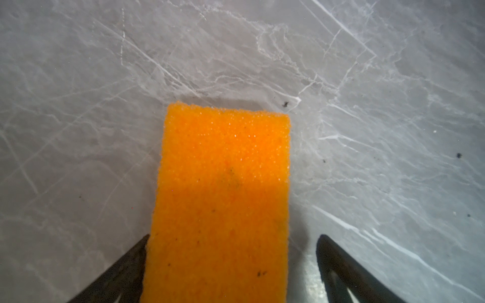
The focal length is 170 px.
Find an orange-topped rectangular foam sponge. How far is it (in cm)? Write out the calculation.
Position in the image: (218, 244)
Edges: (155, 202), (288, 213)
Apparent size = sqrt((288 - 155)^2 + (213 - 202)^2) = 133 px
Actual size ≈ 6.7 cm
Depth = focal length * actual size / apparent size = 170 * 6.7 / 133 = 8.6 cm
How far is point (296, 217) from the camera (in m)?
0.106
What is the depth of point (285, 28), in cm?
12.5
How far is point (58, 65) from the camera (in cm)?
11.1
